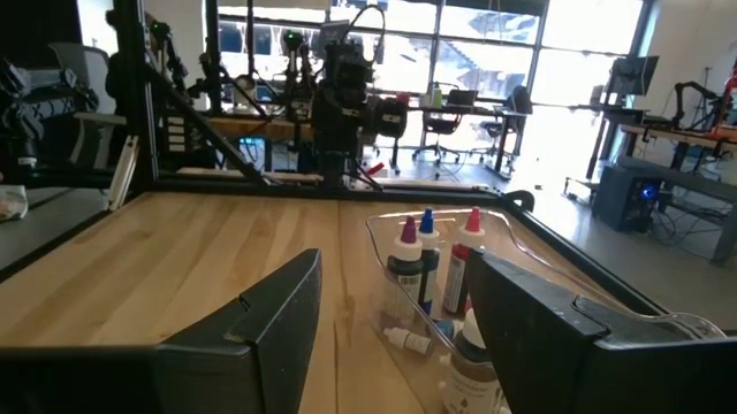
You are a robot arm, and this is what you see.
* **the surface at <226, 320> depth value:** 0.07m.
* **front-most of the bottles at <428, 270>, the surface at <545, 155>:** The bottles at <428, 270>.
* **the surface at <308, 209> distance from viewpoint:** 0.69m.
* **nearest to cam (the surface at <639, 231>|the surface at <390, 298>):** The surface at <390, 298>.
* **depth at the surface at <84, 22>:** 2.60m.
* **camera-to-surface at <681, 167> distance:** 3.22m.
